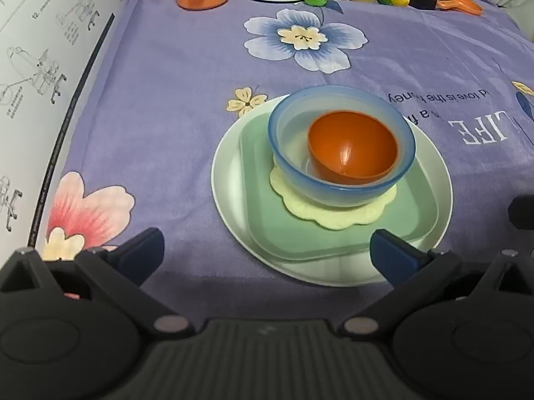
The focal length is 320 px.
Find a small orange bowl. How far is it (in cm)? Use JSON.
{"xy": [352, 148], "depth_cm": 24.0}
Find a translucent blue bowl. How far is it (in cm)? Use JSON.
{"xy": [288, 117], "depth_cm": 23.4}
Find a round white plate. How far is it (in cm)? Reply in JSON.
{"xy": [438, 178], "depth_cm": 23.6}
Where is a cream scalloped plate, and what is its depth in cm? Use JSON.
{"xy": [332, 215], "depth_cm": 21.5}
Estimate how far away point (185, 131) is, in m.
0.294
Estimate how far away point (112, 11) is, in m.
0.438
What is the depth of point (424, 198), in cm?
23.1
